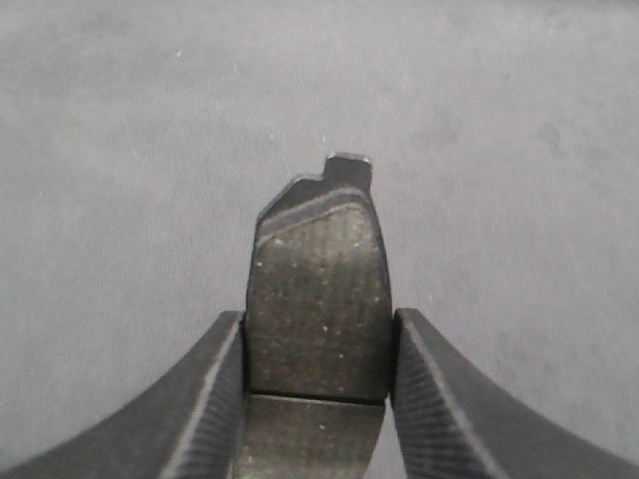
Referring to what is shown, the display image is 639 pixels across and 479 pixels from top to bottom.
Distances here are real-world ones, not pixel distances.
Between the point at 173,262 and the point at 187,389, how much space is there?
36.9cm

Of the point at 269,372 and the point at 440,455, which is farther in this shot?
the point at 269,372

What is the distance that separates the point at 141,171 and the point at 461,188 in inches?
12.20

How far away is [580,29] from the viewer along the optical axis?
21.69 inches

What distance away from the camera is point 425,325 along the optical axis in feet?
0.358

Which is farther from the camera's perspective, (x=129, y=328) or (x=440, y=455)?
(x=129, y=328)

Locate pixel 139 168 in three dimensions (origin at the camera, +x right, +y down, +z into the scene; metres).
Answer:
(-0.179, -0.055, 0.496)

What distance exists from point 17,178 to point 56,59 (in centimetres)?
17.8

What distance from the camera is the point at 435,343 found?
99 mm

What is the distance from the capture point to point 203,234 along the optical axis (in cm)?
44.8

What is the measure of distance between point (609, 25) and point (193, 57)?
0.468m

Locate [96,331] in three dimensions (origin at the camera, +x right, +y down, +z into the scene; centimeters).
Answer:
(-18.2, 8.9, 40.7)

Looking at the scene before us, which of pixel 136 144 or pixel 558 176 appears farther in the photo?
pixel 136 144

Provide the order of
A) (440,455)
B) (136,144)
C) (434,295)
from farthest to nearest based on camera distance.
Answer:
(136,144) → (434,295) → (440,455)

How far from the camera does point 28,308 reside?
0.425 metres

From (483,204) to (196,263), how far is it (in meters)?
0.258

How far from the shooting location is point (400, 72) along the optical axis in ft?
1.768

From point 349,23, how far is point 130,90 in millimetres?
265

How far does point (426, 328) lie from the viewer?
108mm

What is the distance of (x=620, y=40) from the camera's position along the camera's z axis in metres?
0.535

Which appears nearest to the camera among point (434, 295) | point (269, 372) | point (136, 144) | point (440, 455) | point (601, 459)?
point (601, 459)

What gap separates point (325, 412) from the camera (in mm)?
117

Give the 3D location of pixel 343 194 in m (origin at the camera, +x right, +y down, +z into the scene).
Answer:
(0.006, -0.007, 0.118)
